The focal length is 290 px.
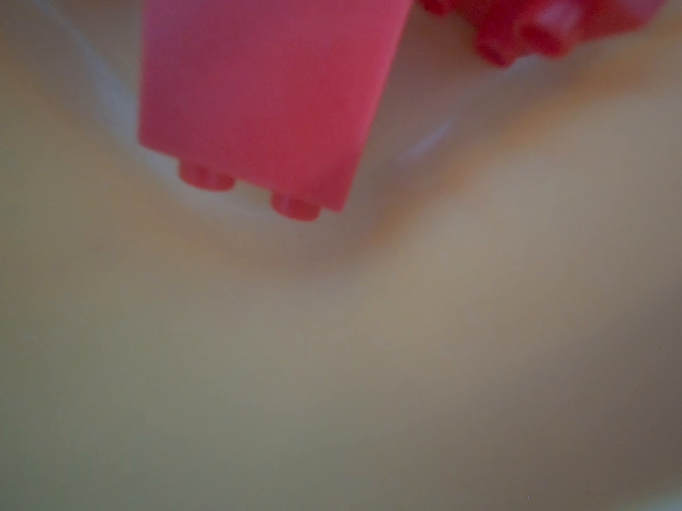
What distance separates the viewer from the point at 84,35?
62 mm

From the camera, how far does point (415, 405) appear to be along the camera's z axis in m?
0.085

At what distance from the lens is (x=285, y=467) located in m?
0.073

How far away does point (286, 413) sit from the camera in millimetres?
78

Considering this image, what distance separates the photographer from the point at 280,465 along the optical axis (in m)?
0.071

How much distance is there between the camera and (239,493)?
0.255 ft

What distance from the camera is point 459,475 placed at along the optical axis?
0.281ft
